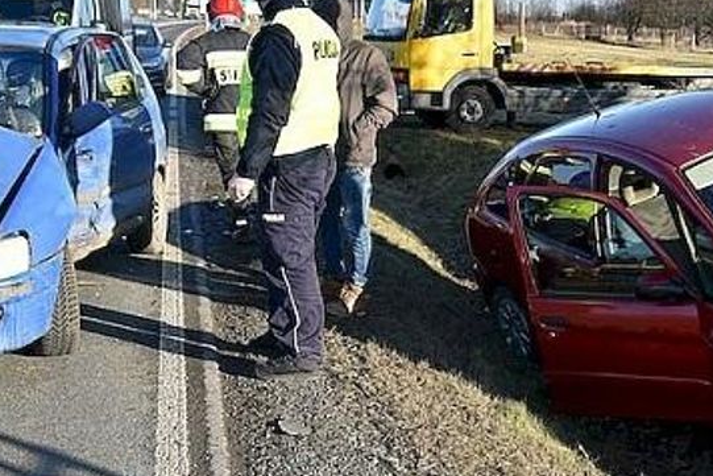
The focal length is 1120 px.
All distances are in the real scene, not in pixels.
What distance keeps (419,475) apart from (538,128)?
583 inches

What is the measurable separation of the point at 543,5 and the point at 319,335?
64.6 m

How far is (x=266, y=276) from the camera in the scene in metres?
5.92

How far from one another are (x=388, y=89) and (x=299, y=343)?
2.23m

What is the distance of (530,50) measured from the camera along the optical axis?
3328 centimetres

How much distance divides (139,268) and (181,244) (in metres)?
0.95

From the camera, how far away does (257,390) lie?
5669 mm

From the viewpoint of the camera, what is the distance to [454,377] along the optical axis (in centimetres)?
614

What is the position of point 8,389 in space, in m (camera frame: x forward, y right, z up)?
(5.65, -1.70, -0.75)

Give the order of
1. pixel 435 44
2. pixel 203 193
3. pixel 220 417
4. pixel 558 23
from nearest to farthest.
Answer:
1. pixel 220 417
2. pixel 203 193
3. pixel 435 44
4. pixel 558 23

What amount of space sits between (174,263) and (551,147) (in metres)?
3.23

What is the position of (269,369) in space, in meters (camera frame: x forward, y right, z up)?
(5.86, -0.45, -0.69)

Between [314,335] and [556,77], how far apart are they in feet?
46.8

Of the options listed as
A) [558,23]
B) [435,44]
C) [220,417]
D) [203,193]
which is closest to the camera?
[220,417]

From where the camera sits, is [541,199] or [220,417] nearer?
[220,417]

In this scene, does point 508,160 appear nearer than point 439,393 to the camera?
No

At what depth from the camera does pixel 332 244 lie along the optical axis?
7.61 metres

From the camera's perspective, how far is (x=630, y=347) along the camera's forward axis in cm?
561

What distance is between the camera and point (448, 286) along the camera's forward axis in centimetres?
859

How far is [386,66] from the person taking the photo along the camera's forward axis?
7.68 meters

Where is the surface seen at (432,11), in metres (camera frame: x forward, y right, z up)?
(18.35, 1.26, 3.70)

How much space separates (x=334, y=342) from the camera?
6536 mm

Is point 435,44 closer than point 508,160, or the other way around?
point 508,160
